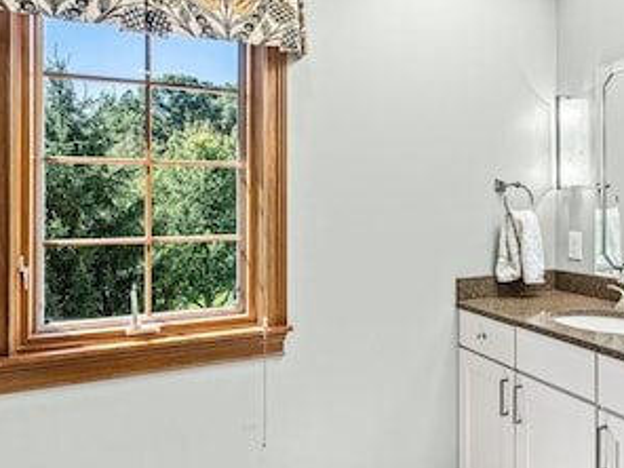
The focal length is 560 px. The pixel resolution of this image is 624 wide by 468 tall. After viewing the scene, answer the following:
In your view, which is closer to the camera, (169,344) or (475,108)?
(169,344)

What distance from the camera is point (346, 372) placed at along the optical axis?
7.09 feet

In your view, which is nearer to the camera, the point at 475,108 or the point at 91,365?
the point at 91,365

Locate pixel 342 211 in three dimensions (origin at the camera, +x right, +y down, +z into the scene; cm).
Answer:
(13, -9, 213)

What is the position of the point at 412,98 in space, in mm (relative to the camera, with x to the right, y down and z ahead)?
(417, -551, 2197)

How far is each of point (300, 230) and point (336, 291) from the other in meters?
0.27

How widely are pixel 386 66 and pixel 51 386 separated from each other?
5.15 feet

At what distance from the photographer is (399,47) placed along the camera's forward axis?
7.13 ft

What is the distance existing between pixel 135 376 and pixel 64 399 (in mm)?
201

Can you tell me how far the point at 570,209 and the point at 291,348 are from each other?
4.62 ft

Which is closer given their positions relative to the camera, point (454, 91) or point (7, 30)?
point (7, 30)

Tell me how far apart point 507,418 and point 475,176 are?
100 cm

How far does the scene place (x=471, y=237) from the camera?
2322 mm

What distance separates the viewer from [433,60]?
2.22m

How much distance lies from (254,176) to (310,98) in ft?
1.16

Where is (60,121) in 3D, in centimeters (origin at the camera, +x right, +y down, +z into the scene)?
(-76, -36, 193)

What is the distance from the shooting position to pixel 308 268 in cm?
210

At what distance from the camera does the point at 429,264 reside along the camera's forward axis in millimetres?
2262

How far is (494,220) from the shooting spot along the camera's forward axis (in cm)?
235

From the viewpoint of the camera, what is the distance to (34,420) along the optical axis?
187 centimetres

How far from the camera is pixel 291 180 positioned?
6.78 feet
